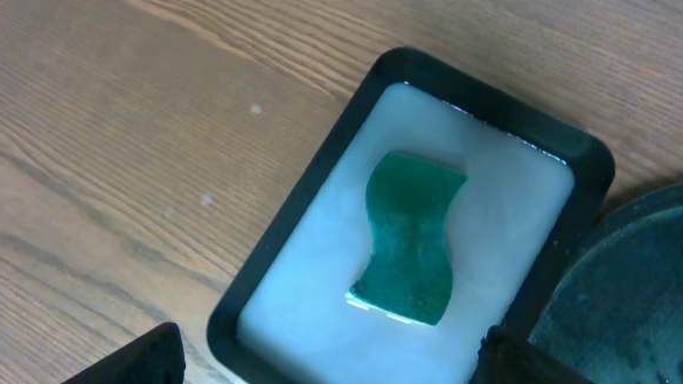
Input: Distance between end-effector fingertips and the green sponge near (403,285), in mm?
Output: The distance from the fingertips to the green sponge near (403,285) is 174 mm.
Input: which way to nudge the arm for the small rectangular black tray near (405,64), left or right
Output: Horizontally, the small rectangular black tray near (405,64) is offset from the gripper to the right.
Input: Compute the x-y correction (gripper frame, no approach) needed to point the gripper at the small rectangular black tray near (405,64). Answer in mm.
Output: In the gripper frame, pointing the fingers straight at the small rectangular black tray near (405,64) calls for a shift of 57 mm to the right and 44 mm up.
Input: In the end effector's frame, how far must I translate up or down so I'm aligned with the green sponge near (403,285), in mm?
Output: The TCP, moving up or down in the gripper's own frame to center on the green sponge near (403,285), needs to go 89 mm down.
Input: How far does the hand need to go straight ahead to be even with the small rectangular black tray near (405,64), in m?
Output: Moving straight along its axis, the tool tip reaches the level of the small rectangular black tray near (405,64) after 0.247 m.
